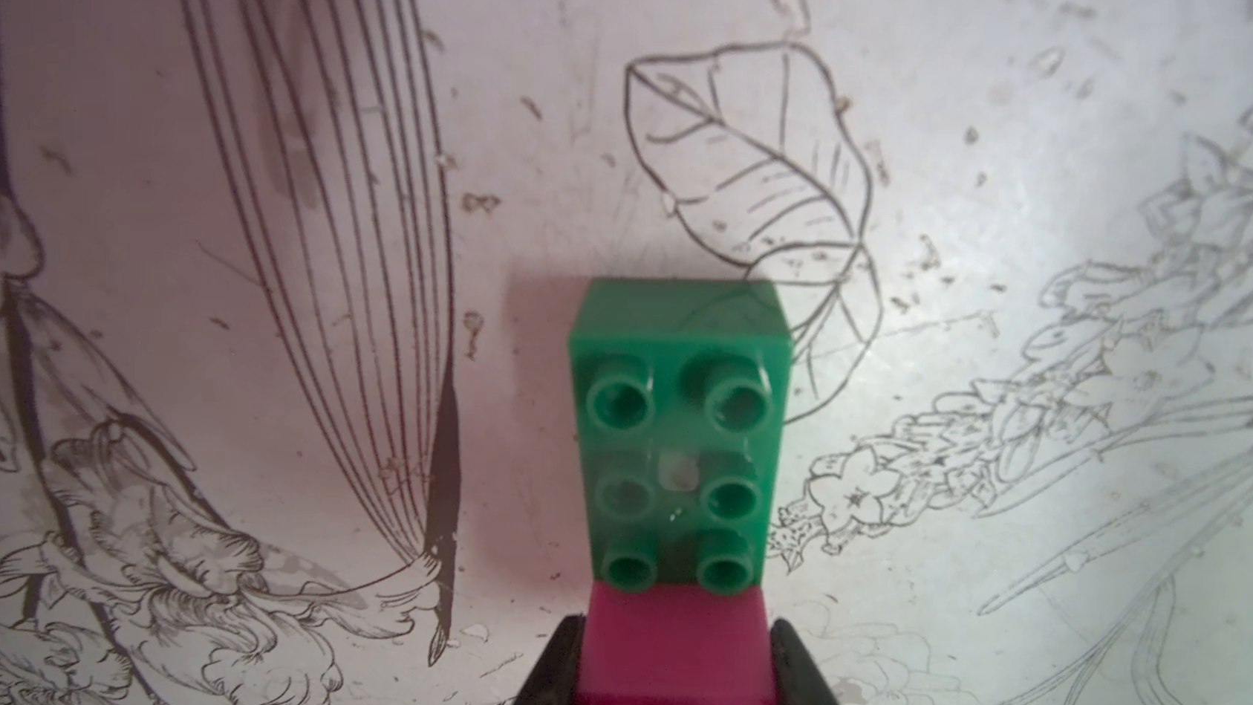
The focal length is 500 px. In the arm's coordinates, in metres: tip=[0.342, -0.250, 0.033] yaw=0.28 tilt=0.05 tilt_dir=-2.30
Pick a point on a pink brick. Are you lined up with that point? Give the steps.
Pink brick: at (679, 646)
Spot straight below the gripper: (678, 647)
Gap right in the picture ≈ 0.001 m
Gap up in the picture ≈ 0.009 m
Picture right, in the arm's axes = (cos(yaw), sin(yaw)) = (cos(0.28), sin(0.28)) = (0.961, 0.276)
Picture up, in the arm's axes = (-sin(yaw), cos(yaw)) = (-0.276, 0.961)
Move = gap right × picture right + gap up × picture up = 0.001 × (0.961, 0.276) + 0.009 × (-0.276, 0.961) = (-0.002, 0.009) m
Goal = tip + move = (0.342, -0.250) + (-0.002, 0.009) = (0.340, -0.241) m
Length of the move = √((-0.002)² + 0.009²) = 0.009 m
Lined up (within 0.02 m)? 0.009 < 0.02, so yes
